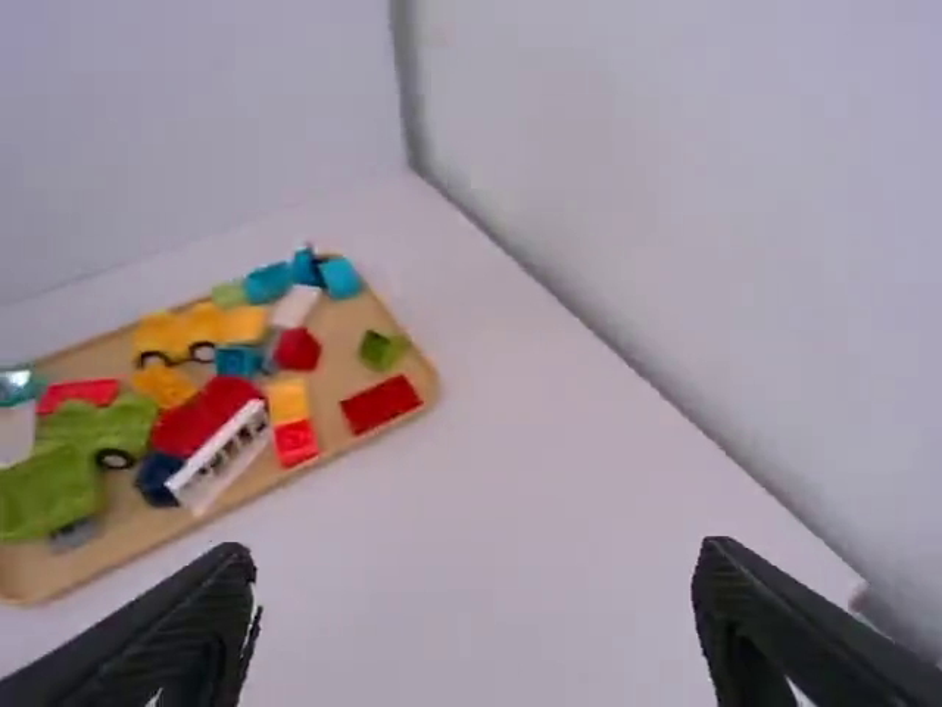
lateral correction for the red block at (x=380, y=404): left
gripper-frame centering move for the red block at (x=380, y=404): left by 85 mm, down by 187 mm
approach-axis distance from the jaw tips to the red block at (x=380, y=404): 376 mm
